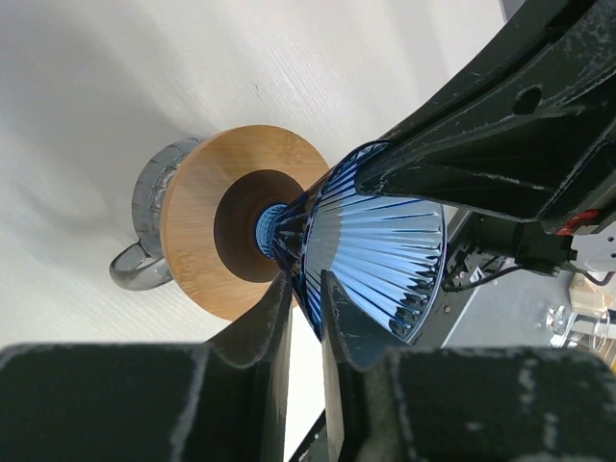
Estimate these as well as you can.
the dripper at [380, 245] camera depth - 20 centimeters
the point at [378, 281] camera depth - 19 centimeters
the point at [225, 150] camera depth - 21 centimeters
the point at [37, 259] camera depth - 24 centimeters
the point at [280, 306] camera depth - 10 centimeters
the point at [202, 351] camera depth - 4 centimeters
